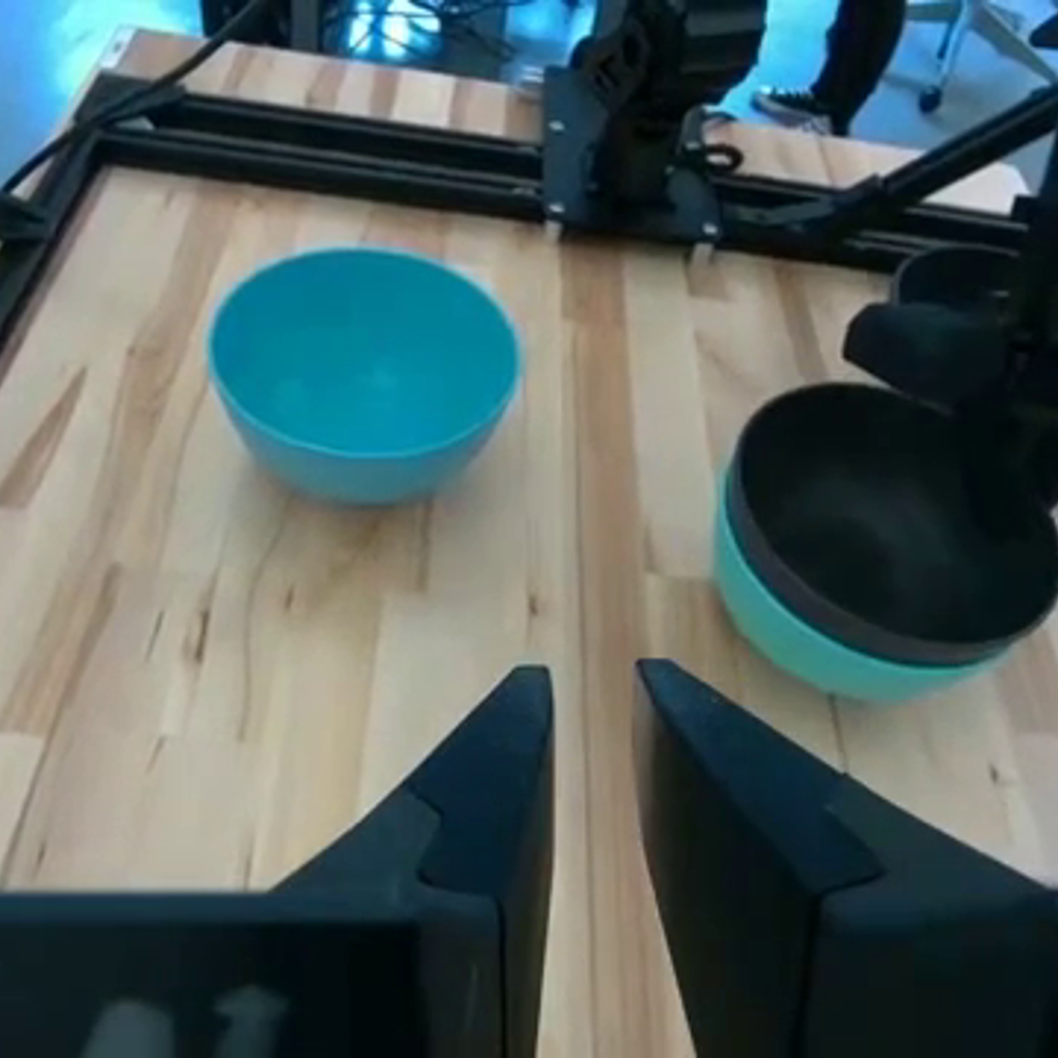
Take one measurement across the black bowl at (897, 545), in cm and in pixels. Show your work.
Real span ≈ 14.9 cm
Edges: (760, 408), (1005, 645)
Apparent span = √((1005 − 760)² + (645 − 408)²) = 341 px
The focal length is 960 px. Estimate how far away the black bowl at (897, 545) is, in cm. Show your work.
Distance = focal length × real span / apparent span = 960 × 14.9 / 341 = 41.9 cm
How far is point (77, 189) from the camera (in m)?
0.609
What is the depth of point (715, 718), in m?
0.088
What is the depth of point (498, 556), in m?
0.489
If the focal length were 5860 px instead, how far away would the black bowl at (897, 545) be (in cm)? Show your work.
Distance = focal length × real span / apparent span = 5860 × 14.9 / 341 = 256.1 cm
